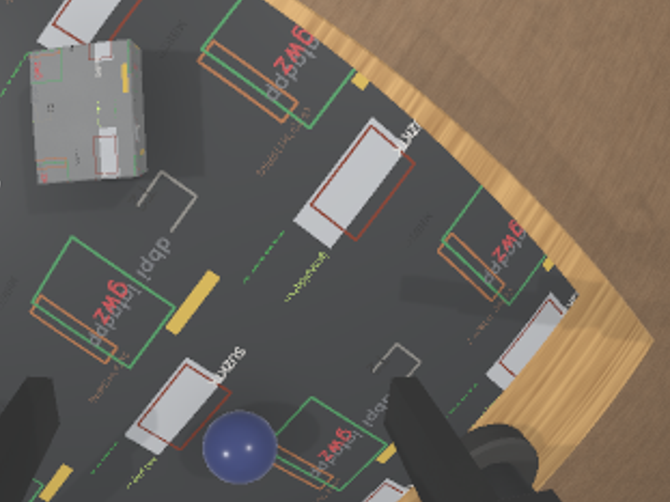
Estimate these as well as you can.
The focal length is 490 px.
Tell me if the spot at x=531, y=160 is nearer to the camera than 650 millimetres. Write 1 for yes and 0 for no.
0
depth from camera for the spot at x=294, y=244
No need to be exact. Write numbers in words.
two hundred sixty millimetres
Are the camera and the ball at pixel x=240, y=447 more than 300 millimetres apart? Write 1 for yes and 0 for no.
0
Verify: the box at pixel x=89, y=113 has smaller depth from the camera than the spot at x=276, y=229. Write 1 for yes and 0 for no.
1
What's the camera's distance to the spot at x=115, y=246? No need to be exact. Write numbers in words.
two hundred thirty-seven millimetres
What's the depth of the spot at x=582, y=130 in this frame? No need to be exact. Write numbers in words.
one thousand two hundred twenty-two millimetres
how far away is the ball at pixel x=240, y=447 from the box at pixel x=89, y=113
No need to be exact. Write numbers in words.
one hundred eighty-three millimetres
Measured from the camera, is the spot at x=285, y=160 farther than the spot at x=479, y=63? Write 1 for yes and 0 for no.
0
